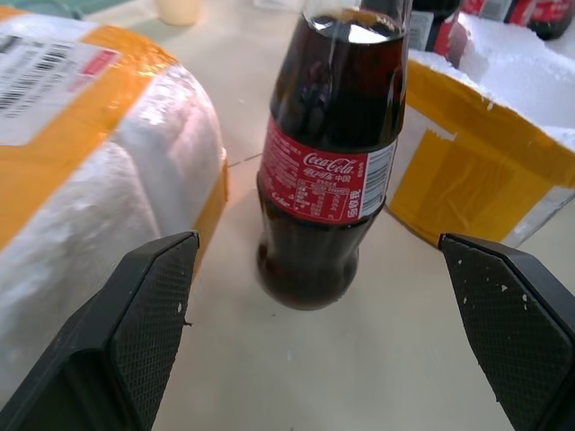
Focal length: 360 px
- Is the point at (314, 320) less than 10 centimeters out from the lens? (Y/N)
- N
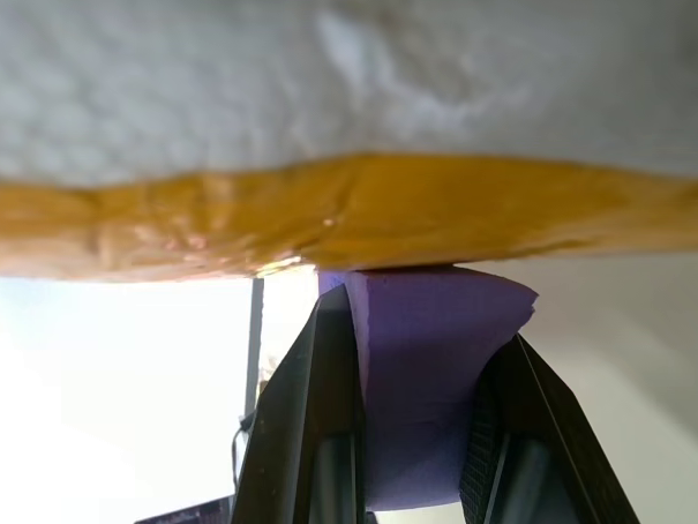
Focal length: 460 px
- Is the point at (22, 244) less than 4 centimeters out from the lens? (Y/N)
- N
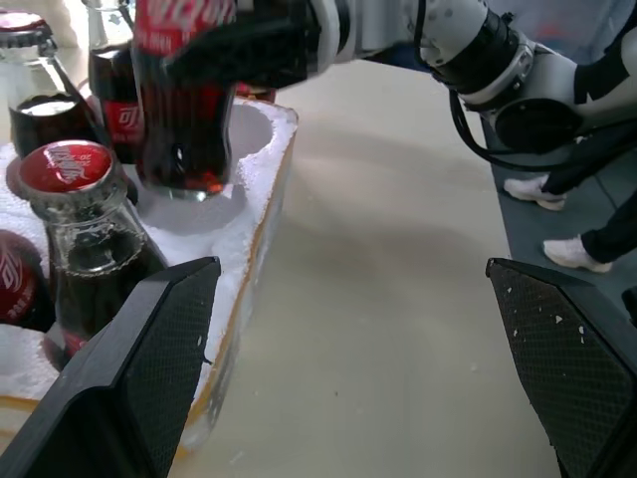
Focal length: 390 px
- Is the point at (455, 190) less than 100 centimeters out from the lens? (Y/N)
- Y
